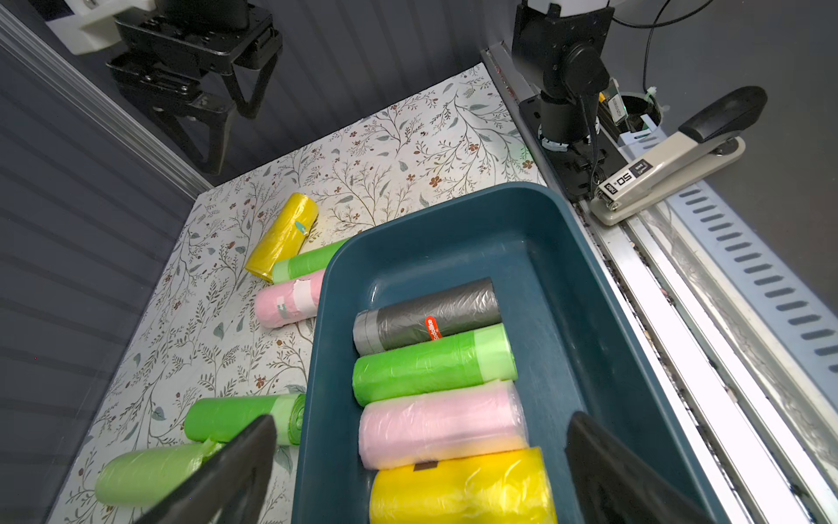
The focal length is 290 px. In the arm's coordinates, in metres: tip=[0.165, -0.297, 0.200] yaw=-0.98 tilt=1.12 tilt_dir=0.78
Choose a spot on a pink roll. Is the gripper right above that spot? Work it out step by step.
Pink roll: pixel (469, 421)
Going straight down, the gripper lands at: (495, 457)
Gap right in the image: about -0.013 m
Gap up in the image: about 0.021 m
Image right, in the arm's axes = (cos(yaw), sin(yaw)) = (cos(-0.98), sin(-0.98)) = (0.557, -0.830)
Image up, in the arm's axes = (-sin(yaw), cos(yaw)) = (0.830, 0.557)
Move = gap right * image right + gap up * image up = -0.013 * (0.557, -0.830) + 0.021 * (0.830, 0.557) = (0.010, 0.022) m
Target = tip + move = (0.165, -0.297) + (0.010, 0.022) = (0.175, -0.275) m
Length of the move = sqrt(0.010^2 + 0.022^2) = 0.024 m
Lined up (within 0.02 m)? 0.024 >= 0.02, so no
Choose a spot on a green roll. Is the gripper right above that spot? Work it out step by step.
Green roll: pixel (467, 359)
Going straight down, the gripper lands at: (495, 457)
Gap right in the image: about -0.013 m
Gap up in the image: about 0.065 m
Image right, in the arm's axes = (cos(yaw), sin(yaw)) = (cos(-0.98), sin(-0.98)) = (0.557, -0.830)
Image up, in the arm's axes = (-sin(yaw), cos(yaw)) = (0.830, 0.557)
Move = gap right * image right + gap up * image up = -0.013 * (0.557, -0.830) + 0.065 * (0.830, 0.557) = (0.047, 0.047) m
Target = tip + move = (0.165, -0.297) + (0.047, 0.047) = (0.212, -0.250) m
Length of the move = sqrt(0.047^2 + 0.047^2) = 0.066 m
Lined up (within 0.02 m)? 0.066 >= 0.02, so no
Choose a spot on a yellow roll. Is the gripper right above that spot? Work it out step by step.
Yellow roll: pixel (493, 488)
Going straight down, the gripper lands at: (495, 457)
Gap right in the image: about -0.003 m
Gap up in the image: about -0.016 m
Image right, in the arm's axes = (cos(yaw), sin(yaw)) = (cos(-0.98), sin(-0.98)) = (0.557, -0.830)
Image up, in the arm's axes = (-sin(yaw), cos(yaw)) = (0.830, 0.557)
Move = gap right * image right + gap up * image up = -0.003 * (0.557, -0.830) + (-0.016) * (0.830, 0.557) = (-0.015, -0.006) m
Target = tip + move = (0.165, -0.297) + (-0.015, -0.006) = (0.150, -0.303) m
Length of the move = sqrt((-0.015)^2 + (-0.006)^2) = 0.016 m
Lined up (within 0.02 m)? 0.016 < 0.02, so yes
